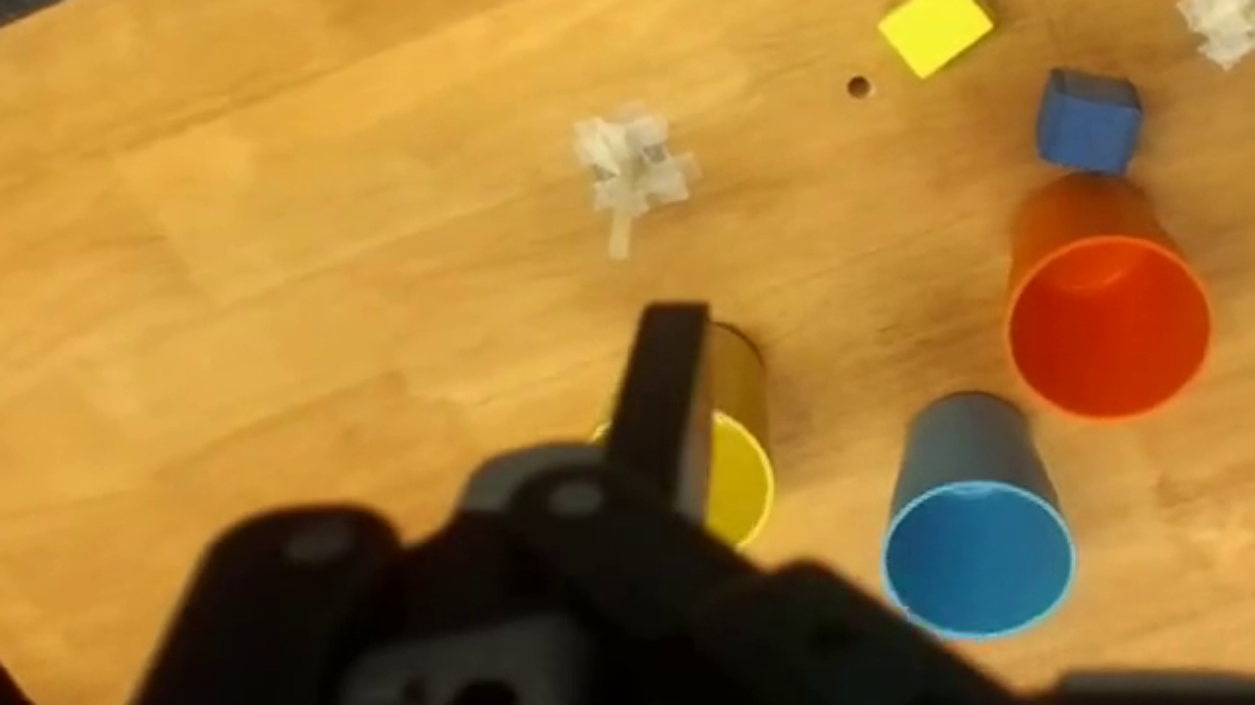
[request] Depth reading at the orange cup at pixel (1109, 305)? (Unit: cm)
[reply] Approx. 60.5 centimetres
[request] closer to camera: the blue cup at pixel (979, 557) or the yellow cube at pixel (944, 18)?
[reply] The yellow cube
[request] What gripper opening do I need for the orange cup at pixel (1109, 305)? (Unit: cm)
[reply] Approx. 7.8 centimetres
[request] Width of the blue cube at pixel (1094, 103) please. (Unit: cm)
[reply] Approx. 3.9 centimetres
